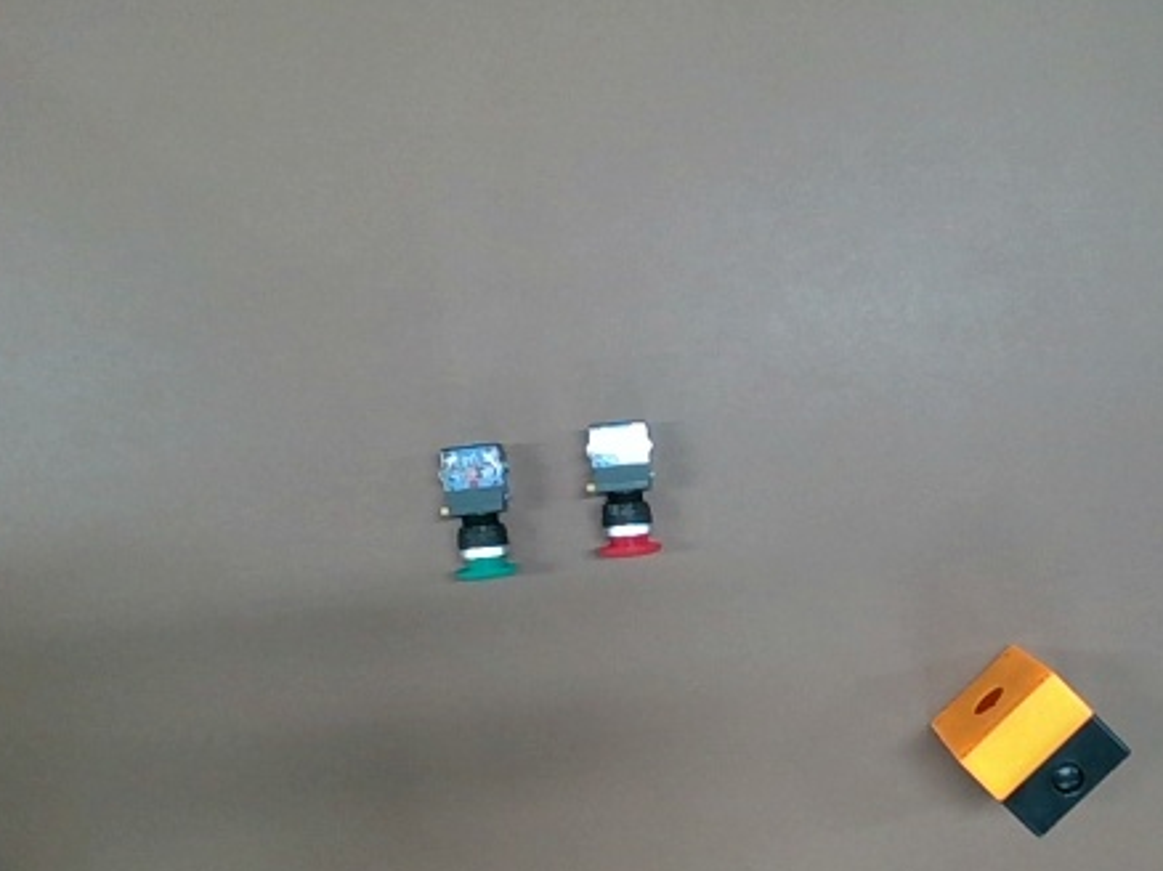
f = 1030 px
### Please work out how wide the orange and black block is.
Approx. 9.0 centimetres.

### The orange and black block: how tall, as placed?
Approx. 7.6 centimetres.

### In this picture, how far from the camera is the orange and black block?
Approx. 56.0 centimetres.

